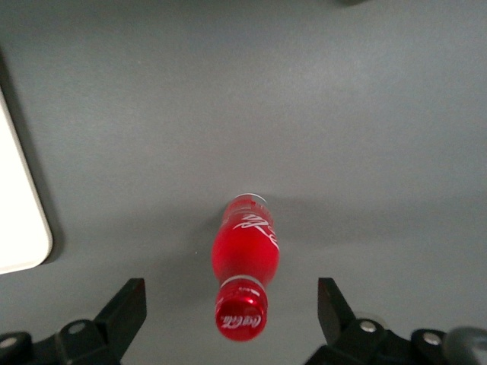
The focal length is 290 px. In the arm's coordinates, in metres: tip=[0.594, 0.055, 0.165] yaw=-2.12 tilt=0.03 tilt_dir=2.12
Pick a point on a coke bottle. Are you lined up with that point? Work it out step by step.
Coke bottle: pixel (245, 262)
Spot straight below the gripper: (228, 280)
Gap right in the image: about 0.007 m
Gap up in the image: about -0.003 m
Image right, in the arm's axes = (cos(yaw), sin(yaw)) = (cos(-2.12), sin(-2.12)) = (-0.522, -0.853)
Image up, in the arm's axes = (-sin(yaw), cos(yaw)) = (0.853, -0.522)
Move = gap right * image right + gap up * image up = 0.007 * (-0.522, -0.853) + (-0.003) * (0.853, -0.522) = (-0.006, -0.004) m
Goal = tip + move = (0.594, 0.055) + (-0.006, -0.004) = (0.588, 0.051) m
Distance to move = sqrt((-0.006)^2 + (-0.004)^2) = 0.007 m
Lined up (within 0.02 m)? 0.007 < 0.02, so yes
